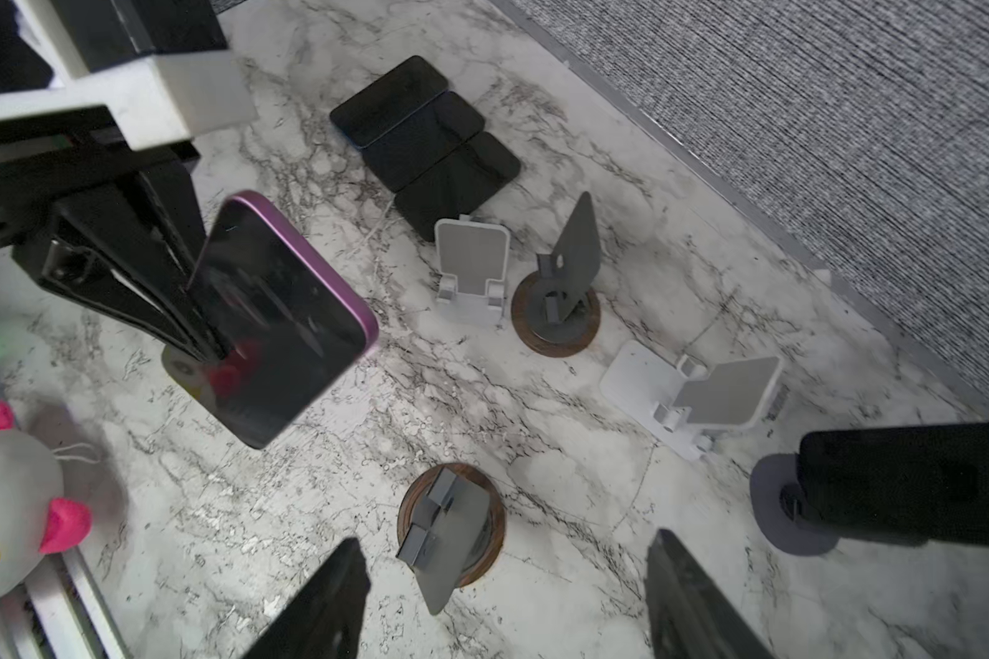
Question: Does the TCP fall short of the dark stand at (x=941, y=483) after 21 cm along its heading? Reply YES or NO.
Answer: NO

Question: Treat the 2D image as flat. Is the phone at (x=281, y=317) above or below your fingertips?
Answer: above

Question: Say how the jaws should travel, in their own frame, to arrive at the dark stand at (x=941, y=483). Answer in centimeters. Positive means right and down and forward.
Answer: (29.4, 12.1, 13.4)

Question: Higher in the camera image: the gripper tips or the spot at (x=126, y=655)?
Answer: the gripper tips

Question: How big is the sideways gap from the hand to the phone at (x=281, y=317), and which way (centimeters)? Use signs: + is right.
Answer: -8.2

